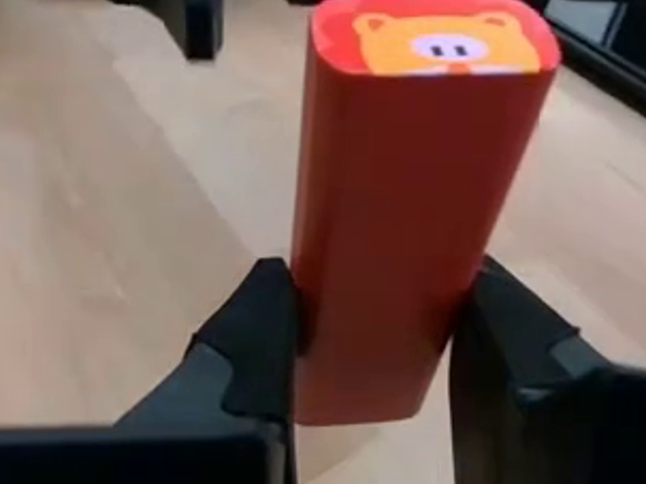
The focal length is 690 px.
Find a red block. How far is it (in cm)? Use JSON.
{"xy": [433, 65], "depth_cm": 6.8}
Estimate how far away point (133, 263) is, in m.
0.389
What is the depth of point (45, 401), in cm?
32.7
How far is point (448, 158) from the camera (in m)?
0.075
